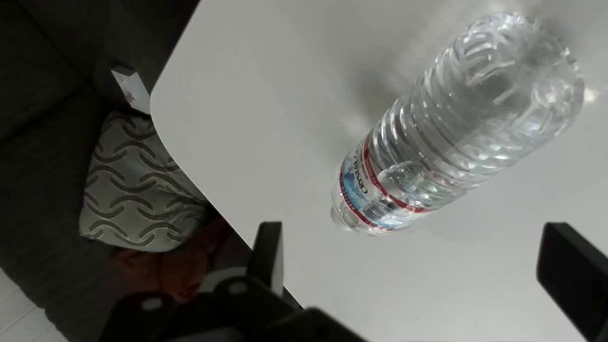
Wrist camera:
The distance from the table at pixel (289, 90) to point (238, 27) is 60 mm.
The distance from the camera to the table at pixel (289, 90) is 377 mm.
Point (84, 76) lies at a distance from point (414, 143) of about 1449 mm.
The depth of point (1, 134) is 1370 mm.
Of point (238, 27) and point (196, 227), the camera is farther from point (196, 227).
Seen from the camera, point (304, 64) lies at a depth of 347 mm.
